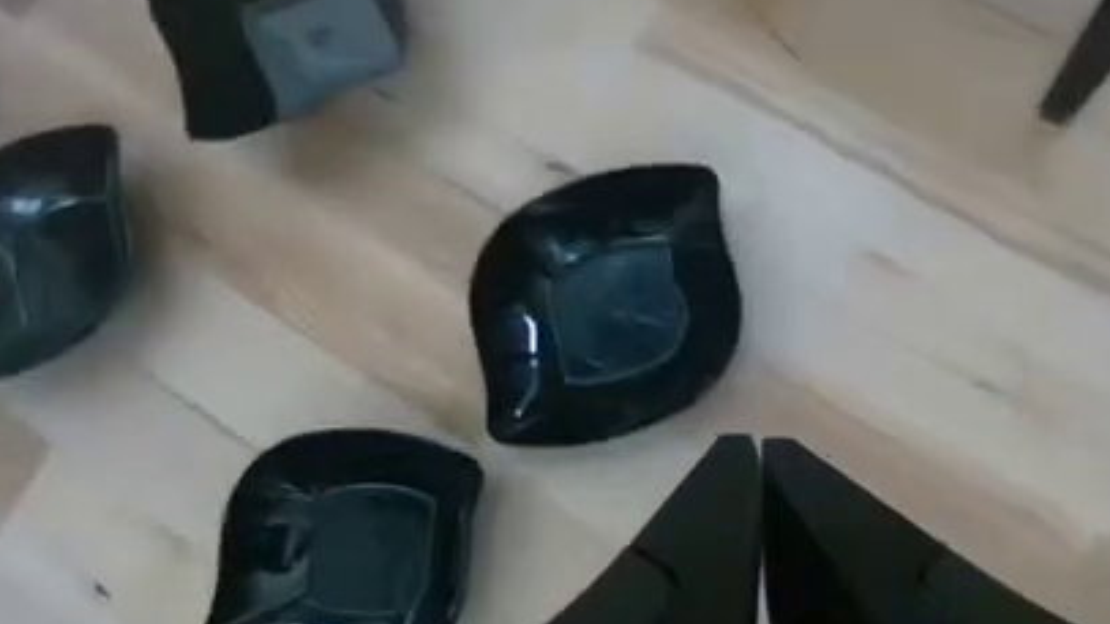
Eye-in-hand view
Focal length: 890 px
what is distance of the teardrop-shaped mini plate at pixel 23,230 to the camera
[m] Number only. 0.324
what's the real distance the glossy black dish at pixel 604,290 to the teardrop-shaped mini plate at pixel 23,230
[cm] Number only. 22.1
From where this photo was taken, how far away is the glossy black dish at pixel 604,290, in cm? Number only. 29.0
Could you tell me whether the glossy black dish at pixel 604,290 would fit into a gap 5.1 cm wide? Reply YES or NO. NO
